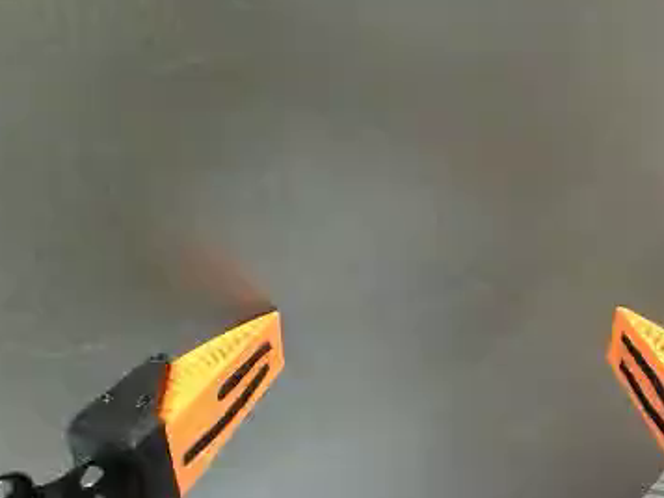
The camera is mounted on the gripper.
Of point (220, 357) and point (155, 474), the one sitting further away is point (220, 357).
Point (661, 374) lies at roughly 13cm from the camera.
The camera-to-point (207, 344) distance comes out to 16cm.
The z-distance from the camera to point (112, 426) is 13cm.
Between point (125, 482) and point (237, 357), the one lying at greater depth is point (237, 357).
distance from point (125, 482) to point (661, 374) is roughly 15cm
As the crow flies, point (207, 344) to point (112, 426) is 4cm.
